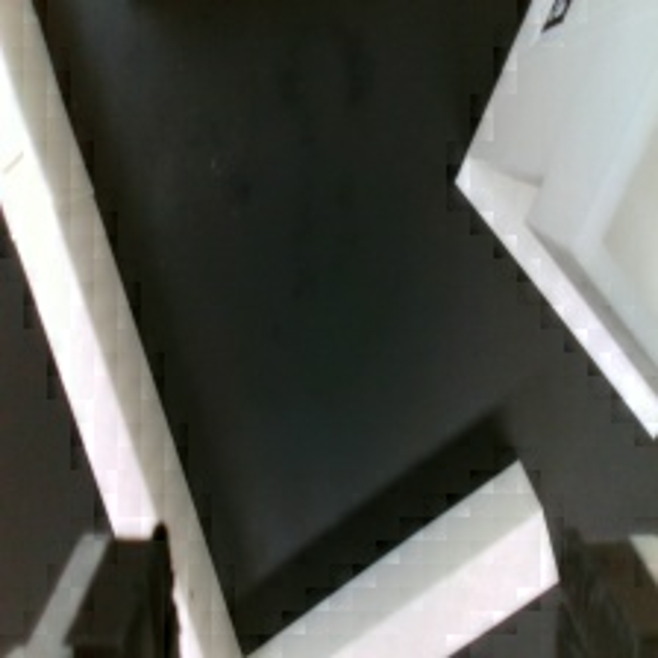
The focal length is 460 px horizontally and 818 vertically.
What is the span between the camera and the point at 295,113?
0.686ft

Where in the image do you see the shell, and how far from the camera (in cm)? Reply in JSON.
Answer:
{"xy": [442, 559], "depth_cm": 20.8}

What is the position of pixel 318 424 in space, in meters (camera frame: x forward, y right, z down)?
(0.226, -0.007, 0.028)

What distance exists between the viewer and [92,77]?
21.3 cm

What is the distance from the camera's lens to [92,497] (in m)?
0.239

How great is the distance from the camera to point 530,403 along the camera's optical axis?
219 millimetres

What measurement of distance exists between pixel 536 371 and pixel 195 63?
0.175 metres

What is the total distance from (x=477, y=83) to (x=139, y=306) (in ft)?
0.548

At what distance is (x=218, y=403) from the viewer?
22.8cm

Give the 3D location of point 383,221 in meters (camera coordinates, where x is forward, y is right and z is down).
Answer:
(0.213, 0.023, -0.026)

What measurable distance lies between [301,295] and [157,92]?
8.3 centimetres

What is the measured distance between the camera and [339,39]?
20.4 cm

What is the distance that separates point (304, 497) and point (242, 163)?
0.096 metres

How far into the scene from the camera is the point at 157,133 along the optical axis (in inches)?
8.43

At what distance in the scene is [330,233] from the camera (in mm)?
215

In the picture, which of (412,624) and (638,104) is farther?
(412,624)

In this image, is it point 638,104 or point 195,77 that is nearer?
point 638,104

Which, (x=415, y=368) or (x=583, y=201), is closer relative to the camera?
(x=583, y=201)
